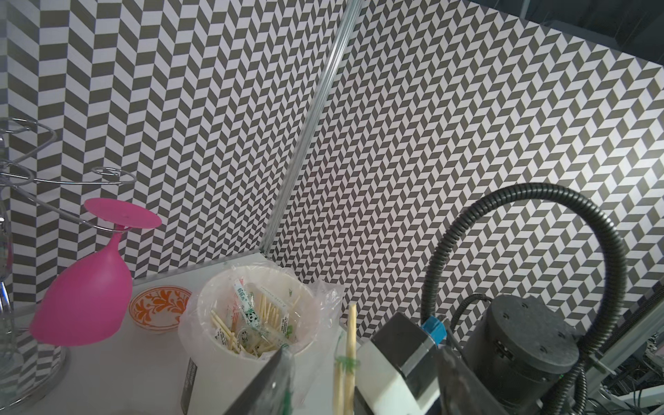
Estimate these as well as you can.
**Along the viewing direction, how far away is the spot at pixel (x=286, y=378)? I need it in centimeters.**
8.2 centimetres

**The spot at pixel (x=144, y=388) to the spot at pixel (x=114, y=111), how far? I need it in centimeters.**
45.8 centimetres

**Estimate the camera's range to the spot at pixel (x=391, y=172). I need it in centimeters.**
67.5 centimetres

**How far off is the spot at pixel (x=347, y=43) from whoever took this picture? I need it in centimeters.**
68.0 centimetres

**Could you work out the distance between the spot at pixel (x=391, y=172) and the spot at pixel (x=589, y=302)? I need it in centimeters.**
54.0 centimetres

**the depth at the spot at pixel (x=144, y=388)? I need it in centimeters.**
42.1 centimetres

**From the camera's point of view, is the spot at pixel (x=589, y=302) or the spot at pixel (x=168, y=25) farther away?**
the spot at pixel (x=589, y=302)

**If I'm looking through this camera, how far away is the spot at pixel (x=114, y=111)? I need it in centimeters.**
38.5 centimetres

